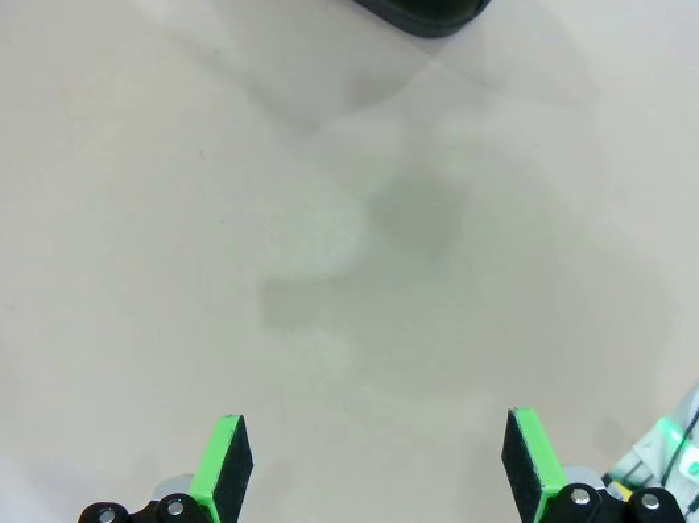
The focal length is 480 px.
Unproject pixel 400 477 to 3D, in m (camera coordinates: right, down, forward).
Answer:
(0.032, 0.139, 0.284)

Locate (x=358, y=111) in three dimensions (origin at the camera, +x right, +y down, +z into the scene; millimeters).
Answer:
(4, -83, 254)

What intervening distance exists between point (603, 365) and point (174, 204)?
0.282m

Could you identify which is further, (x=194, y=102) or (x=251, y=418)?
(x=251, y=418)

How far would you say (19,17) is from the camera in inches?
9.74

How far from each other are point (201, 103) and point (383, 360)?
18.3 centimetres

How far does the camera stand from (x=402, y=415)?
0.278 metres

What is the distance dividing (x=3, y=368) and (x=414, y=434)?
0.985ft

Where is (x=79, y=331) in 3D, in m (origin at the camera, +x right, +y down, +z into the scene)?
(-0.177, 0.044, 0.277)

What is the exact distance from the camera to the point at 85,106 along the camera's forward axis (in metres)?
0.256

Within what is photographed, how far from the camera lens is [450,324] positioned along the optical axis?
270mm

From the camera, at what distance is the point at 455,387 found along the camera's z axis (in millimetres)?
275

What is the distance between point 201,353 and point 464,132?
201 mm

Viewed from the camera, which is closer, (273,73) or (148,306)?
(273,73)

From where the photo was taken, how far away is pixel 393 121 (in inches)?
10.02

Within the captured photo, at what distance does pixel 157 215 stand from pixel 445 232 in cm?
16.6

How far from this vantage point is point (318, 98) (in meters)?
0.254

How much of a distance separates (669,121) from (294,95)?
0.763 feet

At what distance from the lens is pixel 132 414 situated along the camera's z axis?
28.4cm

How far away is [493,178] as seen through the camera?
0.257 m
